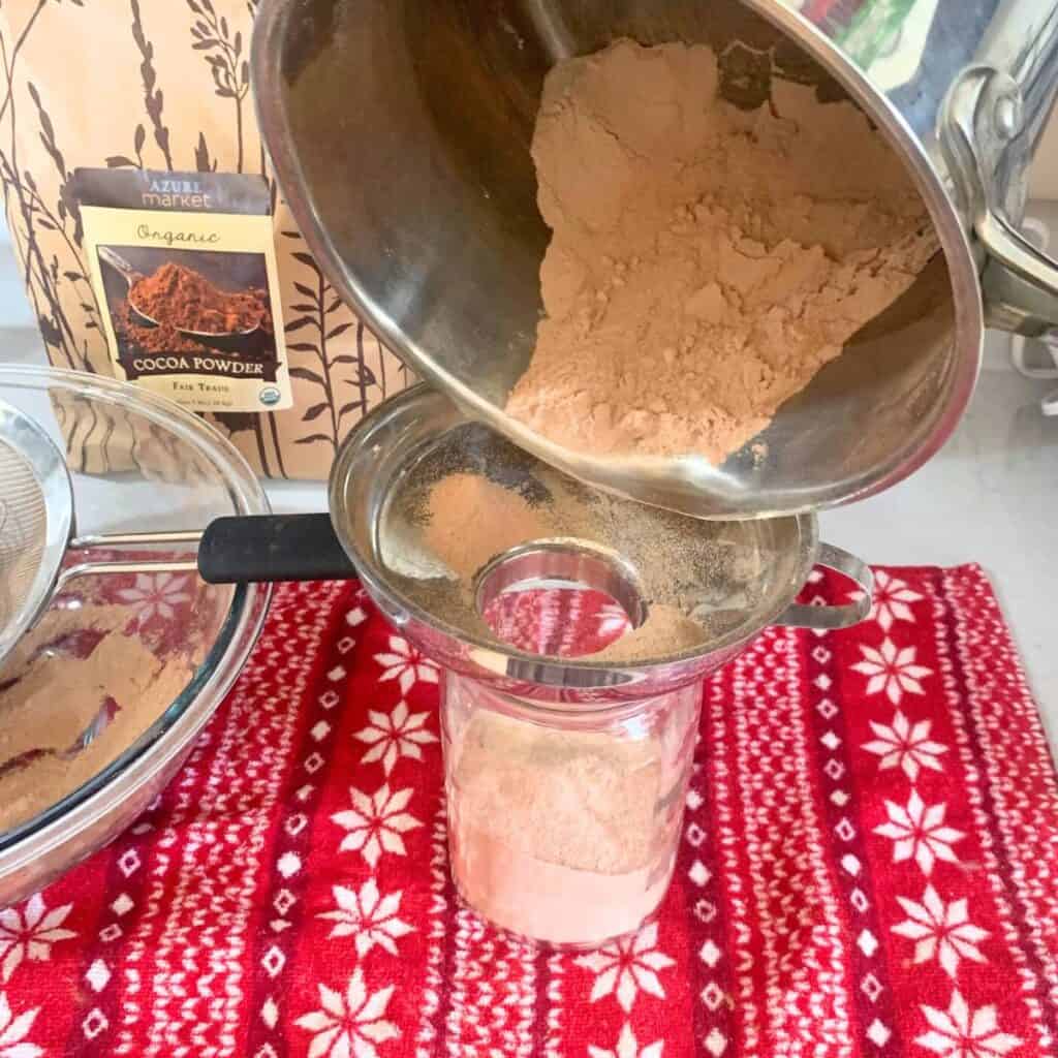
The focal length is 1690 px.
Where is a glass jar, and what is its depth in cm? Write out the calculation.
Location: (564, 808)
Endpoints: (520, 698), (613, 937)
Apparent size = sqrt((613 - 520)^2 + (937 - 698)^2) = 256 px
Actual size ≈ 8.5 cm
Depth = focal length * actual size / apparent size = 1690 * 8.5 / 256 = 56.1 cm
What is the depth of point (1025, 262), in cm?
42.1
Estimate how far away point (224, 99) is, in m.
0.605
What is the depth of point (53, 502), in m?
0.652
